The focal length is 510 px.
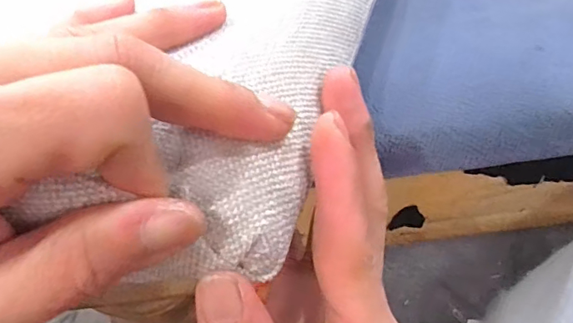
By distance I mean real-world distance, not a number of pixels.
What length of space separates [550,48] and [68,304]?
26.4 cm

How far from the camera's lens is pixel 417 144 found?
0.804 feet

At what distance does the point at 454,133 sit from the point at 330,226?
0.11 m

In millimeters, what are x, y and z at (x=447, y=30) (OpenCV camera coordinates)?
(93, -75, 298)

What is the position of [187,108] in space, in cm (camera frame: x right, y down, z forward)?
(-2.7, -1.4, 14.5)

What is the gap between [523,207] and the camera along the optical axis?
330mm

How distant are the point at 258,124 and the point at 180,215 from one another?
37 millimetres

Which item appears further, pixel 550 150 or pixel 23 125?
pixel 550 150

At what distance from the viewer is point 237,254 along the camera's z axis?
153mm

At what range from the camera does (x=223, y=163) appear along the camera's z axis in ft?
0.51

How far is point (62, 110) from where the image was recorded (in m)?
0.12

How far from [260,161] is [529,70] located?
175 millimetres

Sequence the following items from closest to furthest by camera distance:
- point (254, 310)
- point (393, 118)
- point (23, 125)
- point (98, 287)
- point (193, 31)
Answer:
point (23, 125), point (98, 287), point (254, 310), point (193, 31), point (393, 118)

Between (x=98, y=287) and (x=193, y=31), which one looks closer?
(x=98, y=287)

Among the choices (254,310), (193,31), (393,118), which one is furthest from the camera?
(393,118)

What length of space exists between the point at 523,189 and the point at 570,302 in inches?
2.98

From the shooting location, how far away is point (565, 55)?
271mm

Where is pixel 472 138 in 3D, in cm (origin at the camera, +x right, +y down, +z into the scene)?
(9.1, -1.1, 24.7)

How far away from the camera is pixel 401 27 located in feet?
1.00

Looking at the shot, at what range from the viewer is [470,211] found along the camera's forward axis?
32.8 cm

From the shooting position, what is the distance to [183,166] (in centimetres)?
15.5

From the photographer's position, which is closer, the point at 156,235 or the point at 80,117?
the point at 80,117

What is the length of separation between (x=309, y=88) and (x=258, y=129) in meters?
0.04
